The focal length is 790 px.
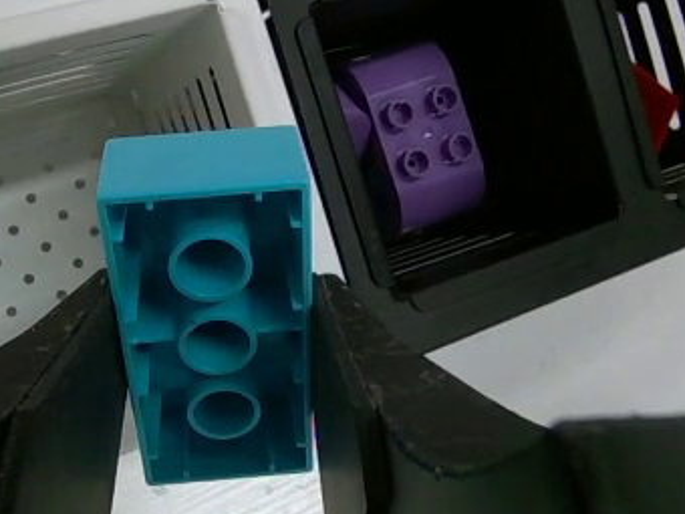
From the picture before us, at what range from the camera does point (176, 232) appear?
122 mm

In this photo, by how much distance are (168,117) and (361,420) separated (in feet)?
0.602

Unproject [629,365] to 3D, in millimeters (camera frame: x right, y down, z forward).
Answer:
(136, 51, 399)

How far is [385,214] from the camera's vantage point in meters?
0.259

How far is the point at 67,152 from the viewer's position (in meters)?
0.263

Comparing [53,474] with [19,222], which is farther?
[19,222]

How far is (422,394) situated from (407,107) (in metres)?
0.170

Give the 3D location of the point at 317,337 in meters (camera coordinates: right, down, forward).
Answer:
(-0.004, 0.012, 0.121)

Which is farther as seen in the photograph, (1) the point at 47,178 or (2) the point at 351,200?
(1) the point at 47,178

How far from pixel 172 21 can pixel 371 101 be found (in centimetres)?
8.0

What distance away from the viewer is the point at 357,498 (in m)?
0.077

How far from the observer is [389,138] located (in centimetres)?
24.8

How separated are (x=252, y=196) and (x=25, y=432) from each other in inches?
2.20

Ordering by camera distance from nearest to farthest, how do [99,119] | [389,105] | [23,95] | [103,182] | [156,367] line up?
[103,182], [156,367], [23,95], [389,105], [99,119]

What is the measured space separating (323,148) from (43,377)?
11.2 centimetres

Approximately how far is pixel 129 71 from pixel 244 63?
7.3 centimetres

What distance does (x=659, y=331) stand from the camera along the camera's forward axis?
40.7 centimetres

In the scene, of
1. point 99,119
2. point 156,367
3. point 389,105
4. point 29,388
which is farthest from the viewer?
point 99,119

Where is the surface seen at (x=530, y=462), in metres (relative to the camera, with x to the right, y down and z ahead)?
(0.009, 0.010, 0.041)

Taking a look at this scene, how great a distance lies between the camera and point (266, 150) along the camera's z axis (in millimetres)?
124

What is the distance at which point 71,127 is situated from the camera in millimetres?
263

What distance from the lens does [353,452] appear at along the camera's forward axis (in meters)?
0.080

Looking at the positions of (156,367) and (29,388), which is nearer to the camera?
(29,388)
